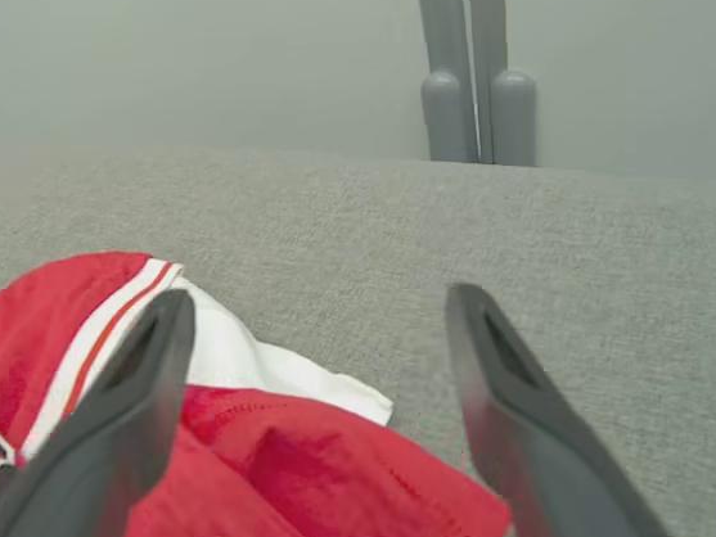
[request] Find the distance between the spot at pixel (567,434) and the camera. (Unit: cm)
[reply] 7.9
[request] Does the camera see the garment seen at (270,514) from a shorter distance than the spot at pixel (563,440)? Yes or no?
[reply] no
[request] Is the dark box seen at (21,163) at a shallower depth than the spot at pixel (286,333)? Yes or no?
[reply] not in frame
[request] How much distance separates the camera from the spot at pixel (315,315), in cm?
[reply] 26.8
